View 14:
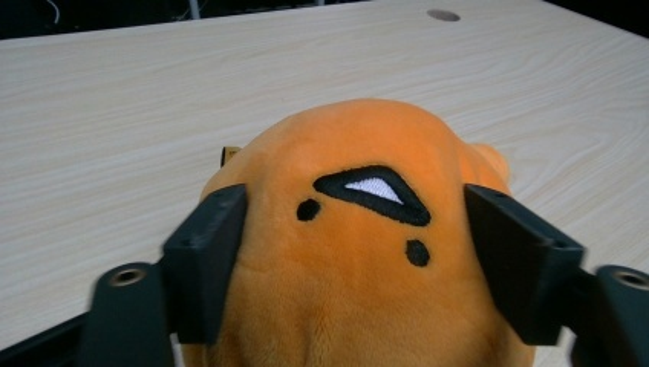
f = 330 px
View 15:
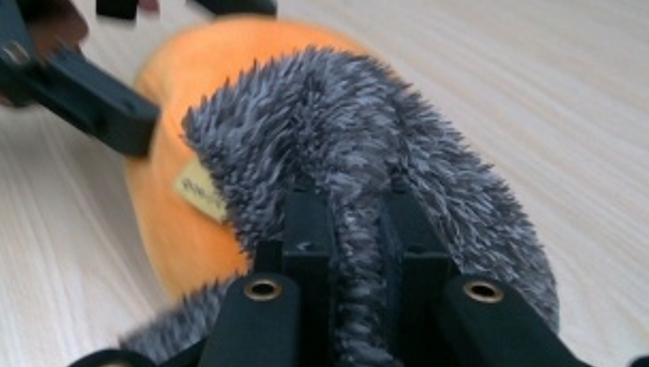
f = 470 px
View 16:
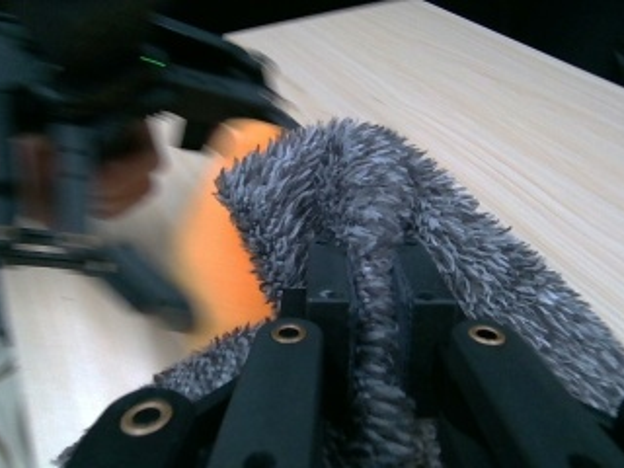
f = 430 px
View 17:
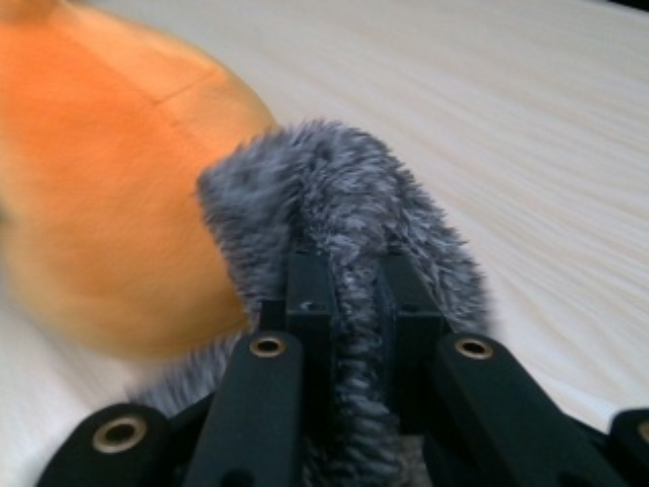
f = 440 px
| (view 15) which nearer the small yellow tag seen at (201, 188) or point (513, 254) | Point (513, 254) |
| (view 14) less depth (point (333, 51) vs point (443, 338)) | Point (443, 338) |
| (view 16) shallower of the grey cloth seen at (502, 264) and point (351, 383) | Point (351, 383) |
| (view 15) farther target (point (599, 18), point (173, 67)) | Point (599, 18) |
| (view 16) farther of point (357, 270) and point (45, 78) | Point (45, 78) |
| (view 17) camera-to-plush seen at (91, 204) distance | 133 millimetres |
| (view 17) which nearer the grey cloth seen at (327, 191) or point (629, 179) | The grey cloth seen at (327, 191) |
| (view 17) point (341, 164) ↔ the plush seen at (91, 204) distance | 78 millimetres |
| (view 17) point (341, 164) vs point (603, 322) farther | Point (603, 322) |
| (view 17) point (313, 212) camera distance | 118 millimetres |
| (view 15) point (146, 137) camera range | 142 millimetres |
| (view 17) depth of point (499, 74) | 344 millimetres |
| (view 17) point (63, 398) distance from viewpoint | 180 millimetres |
